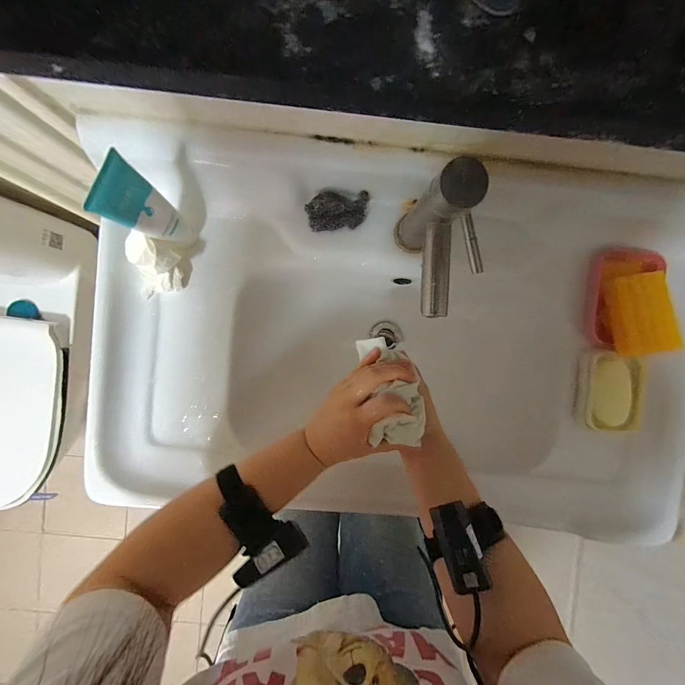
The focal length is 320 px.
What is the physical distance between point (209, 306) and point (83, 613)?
1.101ft

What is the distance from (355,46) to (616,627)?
803 millimetres

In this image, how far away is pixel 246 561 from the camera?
30.6 cm

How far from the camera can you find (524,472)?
1.658ft

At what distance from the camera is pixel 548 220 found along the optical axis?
0.471 metres

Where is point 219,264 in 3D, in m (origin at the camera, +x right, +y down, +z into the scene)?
(-0.174, -0.109, 0.448)

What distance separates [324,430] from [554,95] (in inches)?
12.00

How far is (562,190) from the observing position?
0.447 meters

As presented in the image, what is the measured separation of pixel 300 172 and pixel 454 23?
0.278 meters

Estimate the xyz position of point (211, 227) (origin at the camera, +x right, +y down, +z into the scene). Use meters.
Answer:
(-0.180, -0.158, 0.438)

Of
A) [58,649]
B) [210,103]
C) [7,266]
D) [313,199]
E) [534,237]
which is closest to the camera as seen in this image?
[58,649]

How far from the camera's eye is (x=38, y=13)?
24.2 cm

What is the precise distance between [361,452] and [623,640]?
0.556 m

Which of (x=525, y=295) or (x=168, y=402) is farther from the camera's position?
(x=525, y=295)

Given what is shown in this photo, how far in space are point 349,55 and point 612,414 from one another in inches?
21.77

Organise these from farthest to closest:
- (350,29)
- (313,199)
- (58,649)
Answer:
(313,199), (58,649), (350,29)

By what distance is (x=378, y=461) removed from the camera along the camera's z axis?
1.272 ft

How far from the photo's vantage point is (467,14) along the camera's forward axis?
145 mm

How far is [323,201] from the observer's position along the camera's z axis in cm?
42.3

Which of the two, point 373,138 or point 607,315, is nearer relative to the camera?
point 373,138

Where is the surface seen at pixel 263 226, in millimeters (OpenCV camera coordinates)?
(-107, -158, 432)

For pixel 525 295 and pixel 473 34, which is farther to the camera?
pixel 525 295

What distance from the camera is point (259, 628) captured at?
43.0 centimetres
